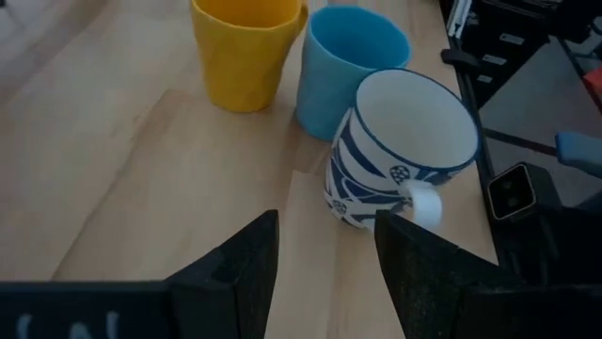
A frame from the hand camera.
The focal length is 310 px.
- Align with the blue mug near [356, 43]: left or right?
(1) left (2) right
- 2
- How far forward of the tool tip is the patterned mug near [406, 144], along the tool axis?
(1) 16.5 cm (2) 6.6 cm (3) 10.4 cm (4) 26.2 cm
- 3
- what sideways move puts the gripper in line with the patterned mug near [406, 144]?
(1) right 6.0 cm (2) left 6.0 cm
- 1
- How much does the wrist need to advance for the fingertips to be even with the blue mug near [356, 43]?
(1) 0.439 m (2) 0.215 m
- 2
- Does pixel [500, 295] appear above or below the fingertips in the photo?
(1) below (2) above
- 1
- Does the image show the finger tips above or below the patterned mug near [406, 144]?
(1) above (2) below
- 2
